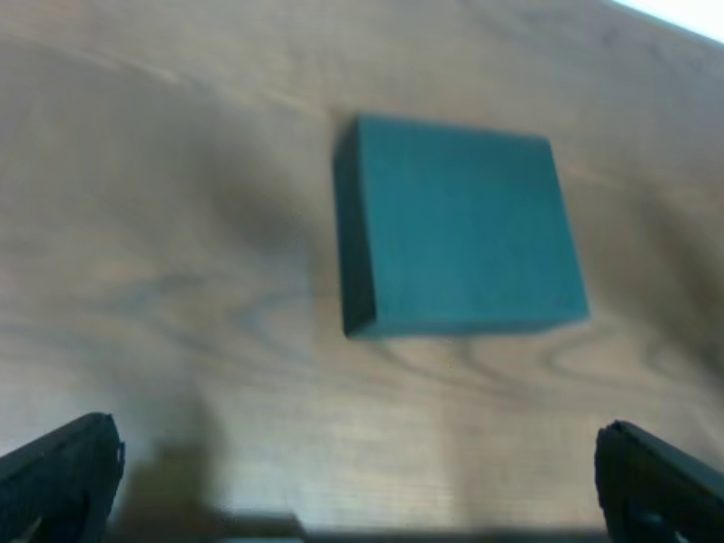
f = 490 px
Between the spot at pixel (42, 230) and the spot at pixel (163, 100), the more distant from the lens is the spot at pixel (163, 100).
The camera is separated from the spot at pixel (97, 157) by 41.7cm.
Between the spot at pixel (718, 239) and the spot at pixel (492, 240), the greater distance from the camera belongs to the spot at pixel (718, 239).
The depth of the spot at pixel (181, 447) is 36.7cm.
